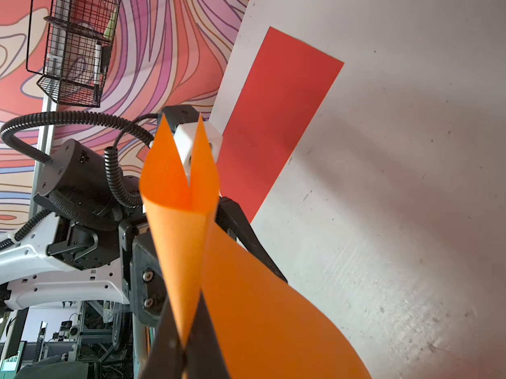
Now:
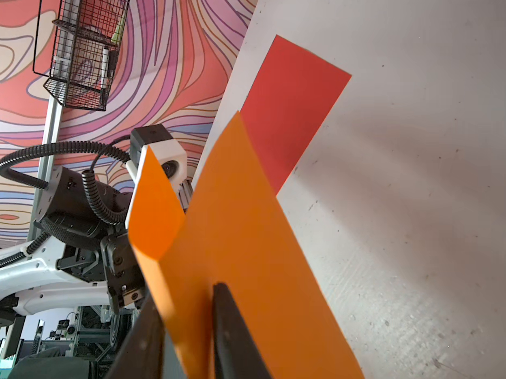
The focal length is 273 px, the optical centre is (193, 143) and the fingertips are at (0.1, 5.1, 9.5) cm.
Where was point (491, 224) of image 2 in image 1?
[484, 205]
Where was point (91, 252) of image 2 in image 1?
[86, 235]
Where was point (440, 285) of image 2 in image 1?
[434, 268]
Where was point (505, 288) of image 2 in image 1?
[498, 269]
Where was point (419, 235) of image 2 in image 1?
[414, 218]
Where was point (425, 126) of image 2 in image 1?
[417, 109]
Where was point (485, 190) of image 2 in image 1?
[479, 171]
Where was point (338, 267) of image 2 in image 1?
[333, 256]
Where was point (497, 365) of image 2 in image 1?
[492, 347]
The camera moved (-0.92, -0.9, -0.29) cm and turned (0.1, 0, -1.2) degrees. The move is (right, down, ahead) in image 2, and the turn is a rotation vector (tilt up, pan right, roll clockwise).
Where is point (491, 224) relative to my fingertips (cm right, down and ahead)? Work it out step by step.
Same point in image 1: (484, 205)
Lens distortion: small
With the camera's turn undone = (484, 205) rotated by (-0.1, 0, 1.2) degrees = (483, 212)
Parallax in y = 212 - 224 = -12 px
Pixels from centre = 212 - 143 = 69 px
Depth = (focal length * move down - pixels from centre * move ahead) / parallax = (273 * (-0.9) - 69 * (-0.29)) / (-12) = (-245.7 - (-20.01)) / (-12) = -225.69 / (-12) = 18.8 cm
Right of the camera: about 20.6 cm
Down from the camera: about 5.3 cm
Offset = (right, down, depth) - fingertips = (20.6, 5.3, 18.8) - (0.1, 5.1, 9.5) = (20.5, 0.2, 9.3) cm
Between the fingers? no
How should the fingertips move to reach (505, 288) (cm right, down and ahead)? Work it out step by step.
Same point in image 1: (498, 269)
Lens distortion: small
With the camera's turn undone = (498, 269) rotated by (-0.1, 0, 1.2) degrees = (496, 276)
Parallax in y = 276 - 288 = -12 px
Pixels from centre = 276 - 143 = 133 px
Depth = (focal length * move down - pixels from centre * move ahead) / parallax = (273 * (-0.9) - 133 * (-0.29)) / (-12) = (-245.7 - (-38.57)) / (-12) = -207.13 / (-12) = 17.3 cm
Right of the camera: about 19.9 cm
Down from the camera: about 8.7 cm
Offset = (right, down, depth) - fingertips = (19.9, 8.7, 17.3) - (0.1, 5.1, 9.5) = (19.8, 3.6, 7.8) cm
Between the fingers? no
